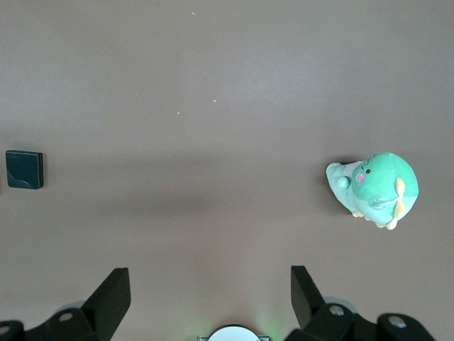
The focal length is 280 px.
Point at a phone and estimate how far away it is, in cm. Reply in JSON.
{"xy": [25, 169], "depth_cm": 61.0}
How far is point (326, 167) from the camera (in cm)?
61.8
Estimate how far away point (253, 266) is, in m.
0.673
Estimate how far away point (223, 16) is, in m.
0.556
